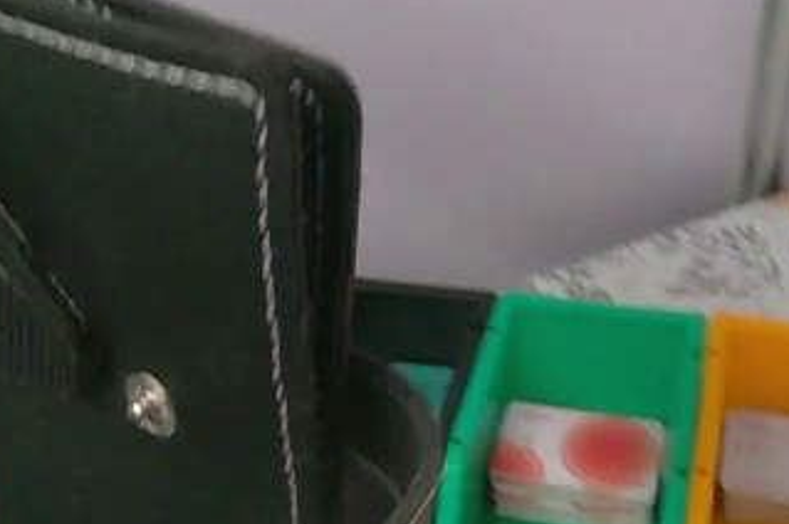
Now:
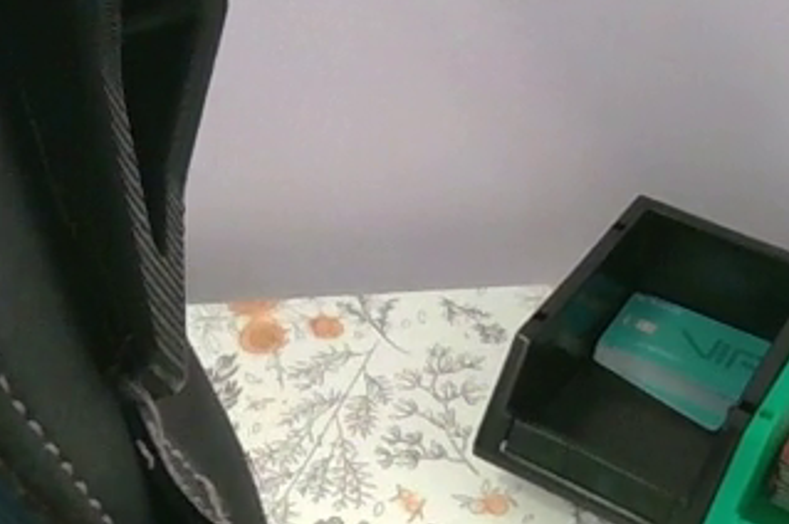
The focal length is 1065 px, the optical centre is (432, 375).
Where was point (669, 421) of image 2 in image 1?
hidden
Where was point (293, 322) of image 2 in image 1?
hidden
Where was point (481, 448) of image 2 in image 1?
out of view
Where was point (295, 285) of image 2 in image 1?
hidden
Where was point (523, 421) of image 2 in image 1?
hidden
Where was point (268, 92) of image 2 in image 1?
out of view
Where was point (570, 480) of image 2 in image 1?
out of view
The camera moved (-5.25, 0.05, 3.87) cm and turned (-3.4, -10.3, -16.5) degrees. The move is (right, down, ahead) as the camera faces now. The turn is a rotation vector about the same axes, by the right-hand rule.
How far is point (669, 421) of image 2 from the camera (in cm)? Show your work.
Same point in image 1: hidden, so can't triangulate
Depth ≈ 59.7 cm
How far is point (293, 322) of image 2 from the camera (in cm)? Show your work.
Same point in image 1: hidden, so can't triangulate
Depth ≈ 65.6 cm
